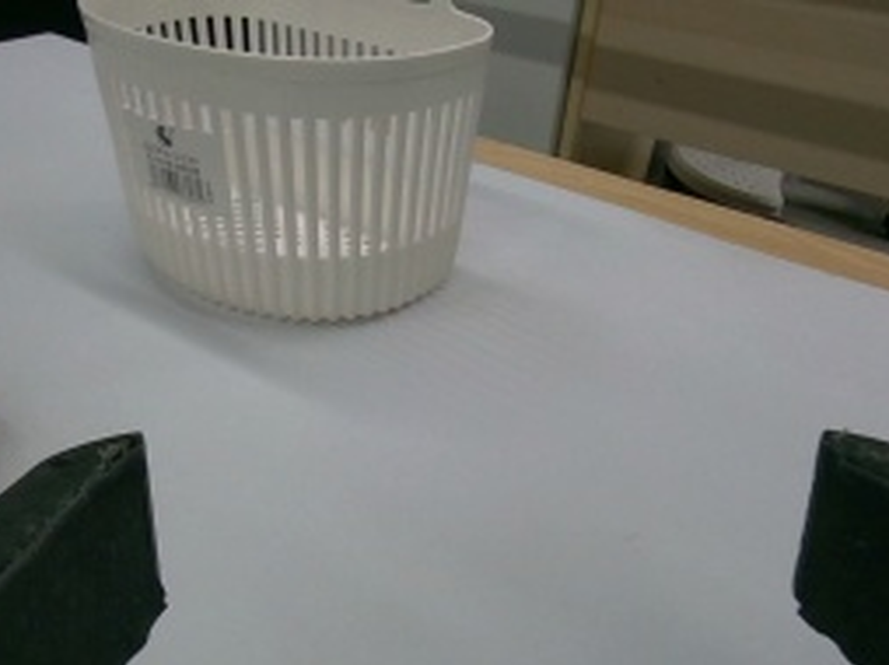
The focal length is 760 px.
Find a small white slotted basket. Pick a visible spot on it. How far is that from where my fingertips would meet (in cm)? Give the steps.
Where the fingertips would meet: pixel (471, 464), depth ≈ 11.2 cm
Small white slotted basket: pixel (292, 106), depth ≈ 24.4 cm
Forward = object depth − fingertip depth = 24.4 − 11.2 = 13.2 cm
Right of the fingertips ≈ -4.7 cm
Down from the fingertips ≈ -10.7 cm
Distance = √(forward² + right² + down²) = √(13.2² + (-4.7)² + (-10.7)²) = 17.6 cm
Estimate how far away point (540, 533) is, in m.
0.224
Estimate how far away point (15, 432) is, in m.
0.245
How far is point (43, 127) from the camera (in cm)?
45.7
